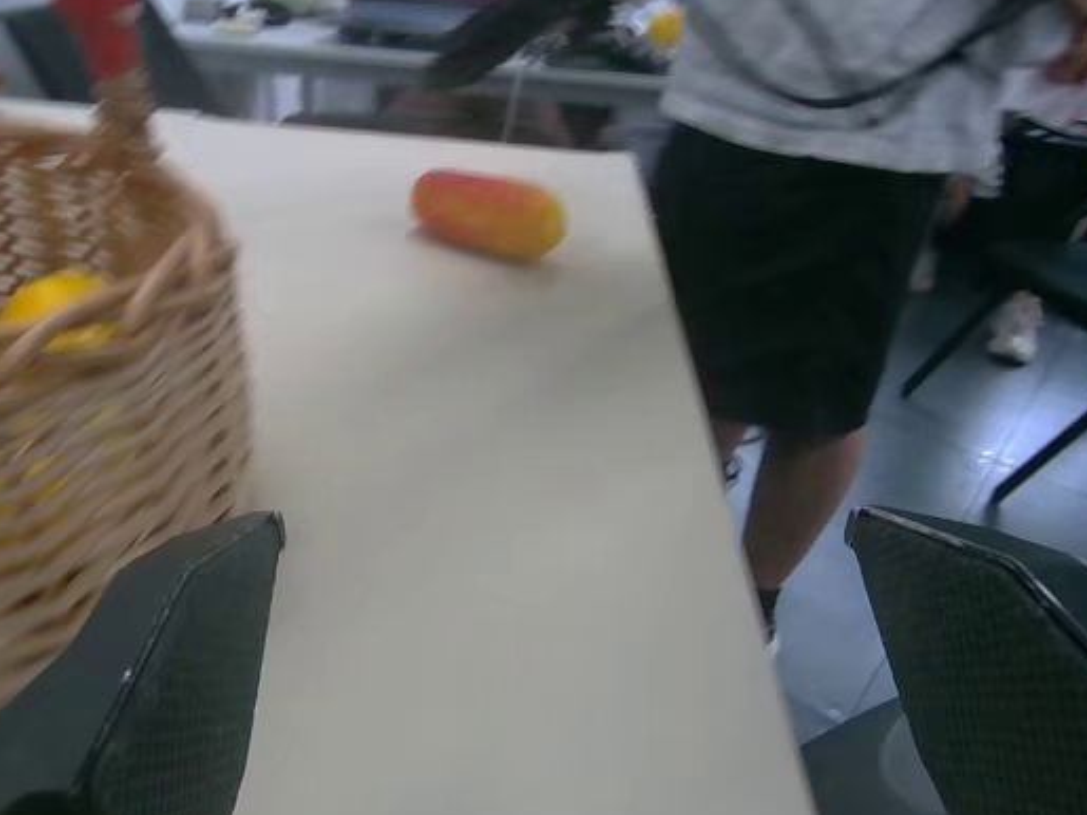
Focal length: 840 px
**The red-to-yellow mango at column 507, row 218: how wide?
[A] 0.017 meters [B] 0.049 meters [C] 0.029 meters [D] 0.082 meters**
[B] 0.049 meters

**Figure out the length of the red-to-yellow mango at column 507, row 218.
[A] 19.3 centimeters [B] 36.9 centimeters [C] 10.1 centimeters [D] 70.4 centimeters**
[C] 10.1 centimeters

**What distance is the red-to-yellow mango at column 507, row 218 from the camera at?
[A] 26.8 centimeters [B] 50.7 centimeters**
[B] 50.7 centimeters

